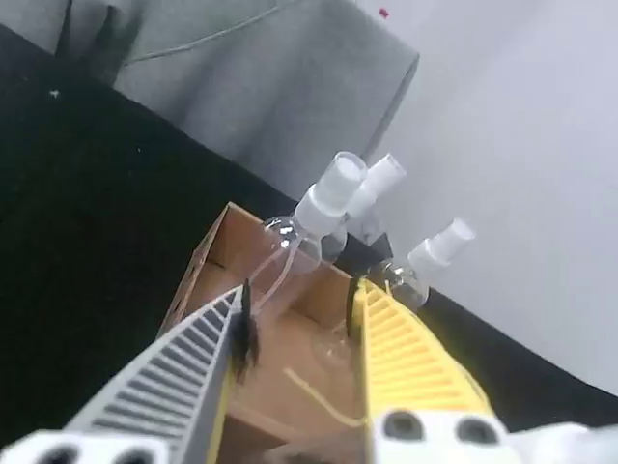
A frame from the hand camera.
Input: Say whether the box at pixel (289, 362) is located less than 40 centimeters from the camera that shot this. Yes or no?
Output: Yes
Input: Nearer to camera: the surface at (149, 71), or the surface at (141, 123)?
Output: The surface at (141, 123)
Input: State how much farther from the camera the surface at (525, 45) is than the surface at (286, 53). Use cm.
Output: 31.9 centimeters
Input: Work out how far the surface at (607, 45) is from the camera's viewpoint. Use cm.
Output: 80.3 centimeters
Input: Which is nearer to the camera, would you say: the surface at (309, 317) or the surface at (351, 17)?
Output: The surface at (309, 317)
